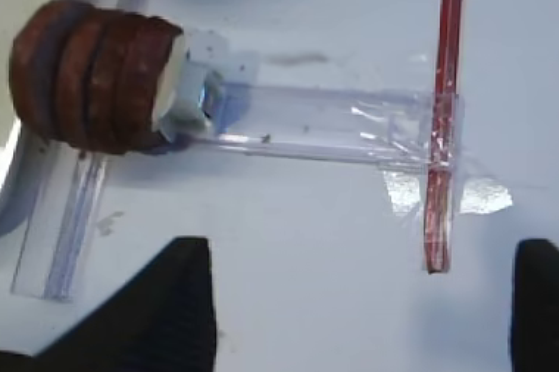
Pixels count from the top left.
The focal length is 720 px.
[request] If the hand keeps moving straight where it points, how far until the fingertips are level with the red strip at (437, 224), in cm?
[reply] 18.8 cm.
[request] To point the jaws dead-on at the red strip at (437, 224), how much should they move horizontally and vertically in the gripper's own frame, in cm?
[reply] 3.5 cm right, 10.4 cm down.
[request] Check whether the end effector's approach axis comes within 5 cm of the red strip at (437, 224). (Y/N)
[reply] N.
